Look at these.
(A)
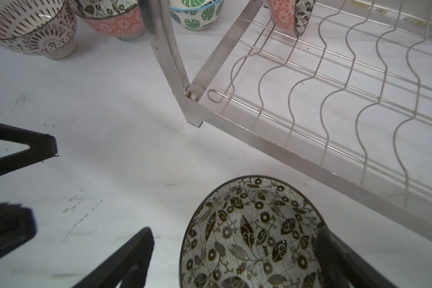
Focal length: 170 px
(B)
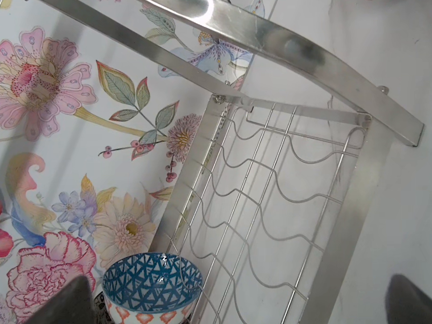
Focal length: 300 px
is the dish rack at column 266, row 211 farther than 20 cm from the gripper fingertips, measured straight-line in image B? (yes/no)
Yes

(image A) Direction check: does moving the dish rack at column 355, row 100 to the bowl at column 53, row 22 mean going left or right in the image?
Left

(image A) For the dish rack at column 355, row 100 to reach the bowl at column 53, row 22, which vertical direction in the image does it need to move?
Up

